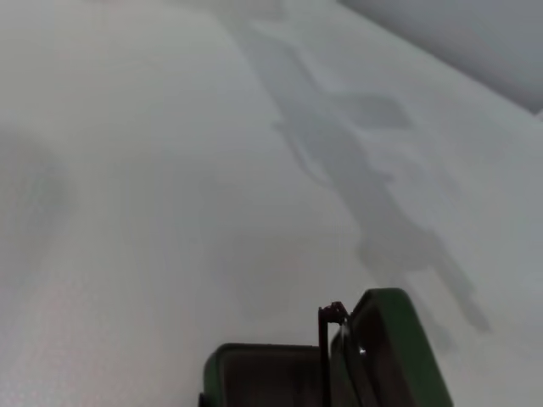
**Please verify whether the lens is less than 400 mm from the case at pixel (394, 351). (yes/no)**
Yes.

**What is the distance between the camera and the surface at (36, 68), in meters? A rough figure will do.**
Roughly 0.32 m.

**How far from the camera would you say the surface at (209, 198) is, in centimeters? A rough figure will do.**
Roughly 32 cm.

